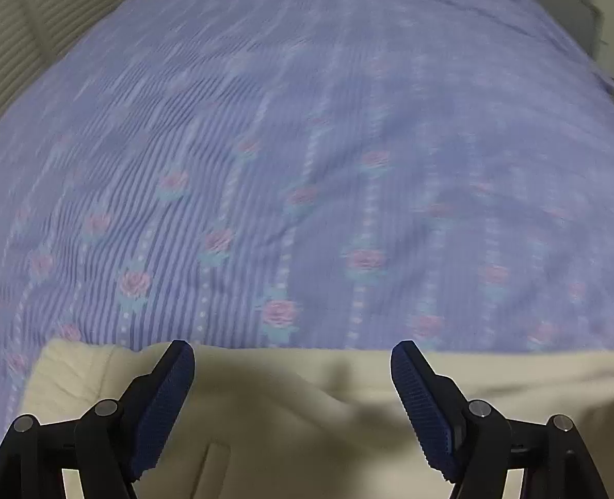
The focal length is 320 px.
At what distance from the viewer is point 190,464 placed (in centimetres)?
12.6

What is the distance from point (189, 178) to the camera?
0.717 ft

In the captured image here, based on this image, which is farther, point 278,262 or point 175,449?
point 278,262

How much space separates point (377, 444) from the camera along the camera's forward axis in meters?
0.142

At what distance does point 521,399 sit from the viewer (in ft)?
0.508

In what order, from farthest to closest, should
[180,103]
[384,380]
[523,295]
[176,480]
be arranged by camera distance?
1. [180,103]
2. [523,295]
3. [384,380]
4. [176,480]

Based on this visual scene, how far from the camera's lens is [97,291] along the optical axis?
17.4 centimetres

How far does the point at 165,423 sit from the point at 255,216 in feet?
0.494

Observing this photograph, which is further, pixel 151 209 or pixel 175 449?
pixel 151 209

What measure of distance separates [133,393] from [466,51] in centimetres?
55.2

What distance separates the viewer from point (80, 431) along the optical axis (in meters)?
0.052

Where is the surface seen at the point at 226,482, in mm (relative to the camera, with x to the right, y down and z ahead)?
(-40, 117, 124)

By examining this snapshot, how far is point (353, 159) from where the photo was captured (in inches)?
9.28

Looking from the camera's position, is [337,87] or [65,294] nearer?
[65,294]

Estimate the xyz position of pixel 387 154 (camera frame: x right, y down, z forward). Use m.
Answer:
(0.065, -0.076, 0.242)

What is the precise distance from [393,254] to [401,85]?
0.207m

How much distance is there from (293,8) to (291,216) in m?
0.424

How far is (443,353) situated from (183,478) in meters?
0.162

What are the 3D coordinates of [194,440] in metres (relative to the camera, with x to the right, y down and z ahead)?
(-0.057, 0.098, 0.134)

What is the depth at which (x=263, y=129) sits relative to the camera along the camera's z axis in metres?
0.246

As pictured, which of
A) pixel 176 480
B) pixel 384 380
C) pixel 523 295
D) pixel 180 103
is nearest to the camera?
pixel 176 480

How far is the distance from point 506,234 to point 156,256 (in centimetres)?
25.8

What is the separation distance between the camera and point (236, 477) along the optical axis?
127 millimetres
